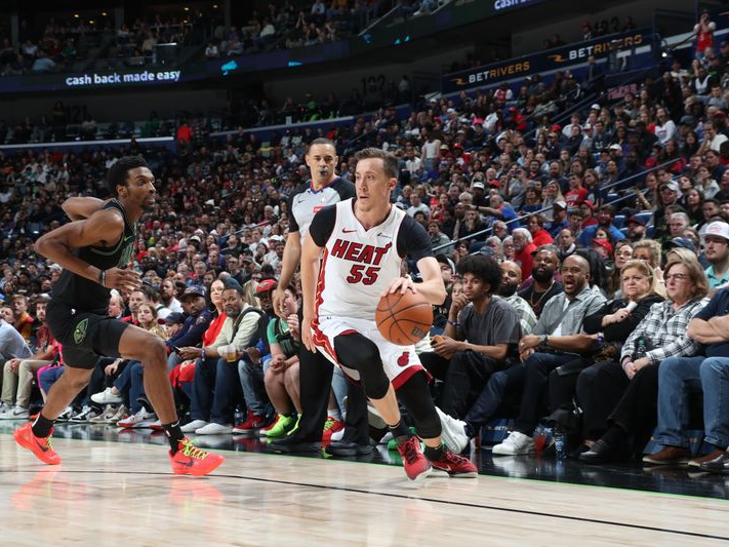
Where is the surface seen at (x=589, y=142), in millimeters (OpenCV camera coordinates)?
(3593, -2100, 14480)

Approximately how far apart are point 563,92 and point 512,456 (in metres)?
13.6

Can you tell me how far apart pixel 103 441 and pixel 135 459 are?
5.07 feet

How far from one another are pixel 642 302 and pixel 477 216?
608 cm

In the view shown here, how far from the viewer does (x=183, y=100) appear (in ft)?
111

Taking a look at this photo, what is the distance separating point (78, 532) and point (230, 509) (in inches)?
28.9

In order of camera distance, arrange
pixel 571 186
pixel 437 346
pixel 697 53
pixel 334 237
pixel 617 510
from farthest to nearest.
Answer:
pixel 697 53, pixel 571 186, pixel 437 346, pixel 334 237, pixel 617 510

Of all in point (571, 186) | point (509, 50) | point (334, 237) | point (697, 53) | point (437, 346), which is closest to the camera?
point (334, 237)

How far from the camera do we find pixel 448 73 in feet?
79.1

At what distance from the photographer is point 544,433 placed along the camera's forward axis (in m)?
6.29

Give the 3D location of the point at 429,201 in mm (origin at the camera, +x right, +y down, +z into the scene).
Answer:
(1053, -1170, 14735)

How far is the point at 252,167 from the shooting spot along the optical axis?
26.2 meters

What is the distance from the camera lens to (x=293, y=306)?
754cm

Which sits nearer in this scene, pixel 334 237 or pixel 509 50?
pixel 334 237

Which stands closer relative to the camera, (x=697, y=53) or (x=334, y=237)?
(x=334, y=237)

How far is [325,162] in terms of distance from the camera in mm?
6295

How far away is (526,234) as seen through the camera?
9536mm

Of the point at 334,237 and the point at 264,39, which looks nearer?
the point at 334,237

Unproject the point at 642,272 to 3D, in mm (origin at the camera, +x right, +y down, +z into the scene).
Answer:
(1909, -7, 6221)

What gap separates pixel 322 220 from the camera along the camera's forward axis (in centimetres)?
497

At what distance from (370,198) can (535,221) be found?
6.09m

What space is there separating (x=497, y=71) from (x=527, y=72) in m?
1.05

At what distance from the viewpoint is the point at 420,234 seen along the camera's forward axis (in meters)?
4.91
